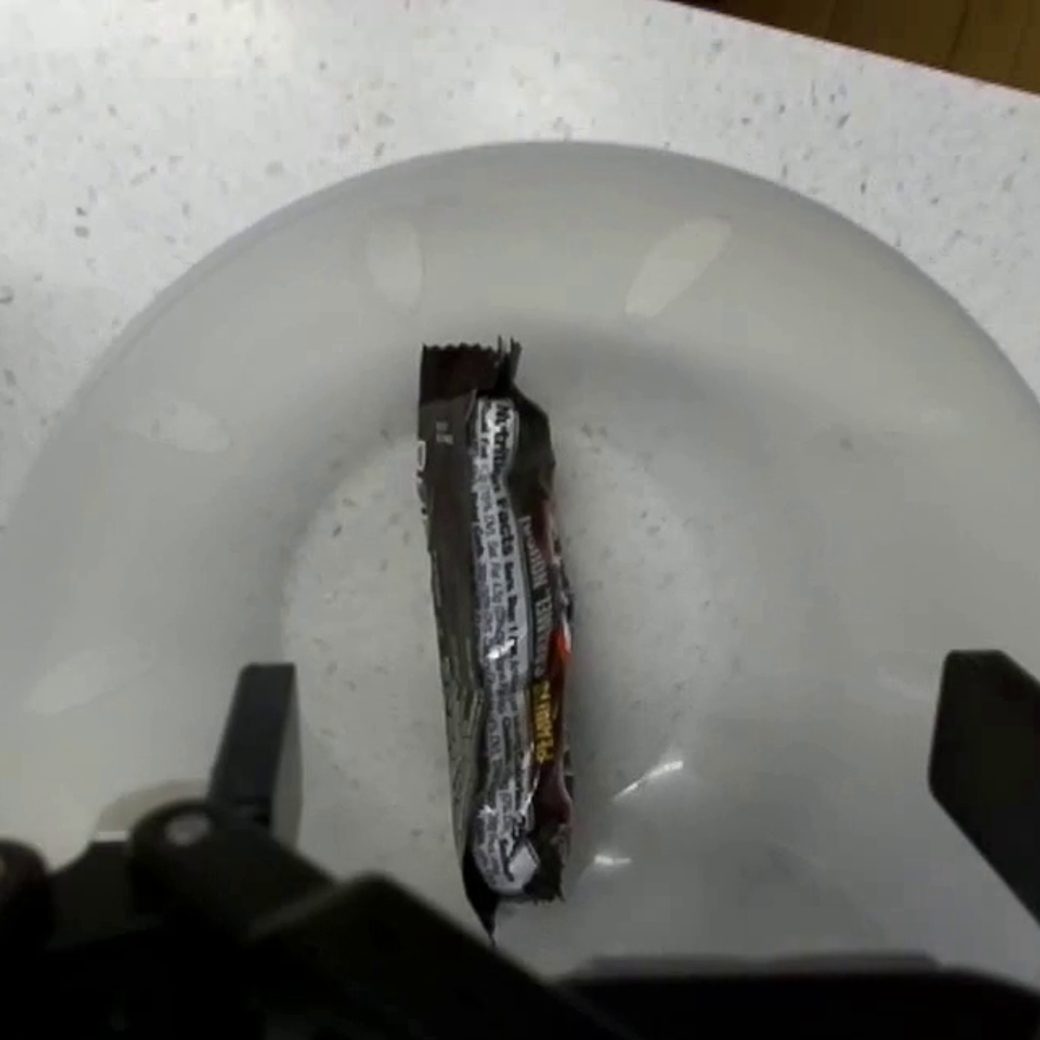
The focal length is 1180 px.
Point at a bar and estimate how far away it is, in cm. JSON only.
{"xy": [502, 635], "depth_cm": 24.3}
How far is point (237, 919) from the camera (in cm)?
9.9
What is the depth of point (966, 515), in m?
0.21
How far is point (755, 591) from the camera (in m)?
0.29
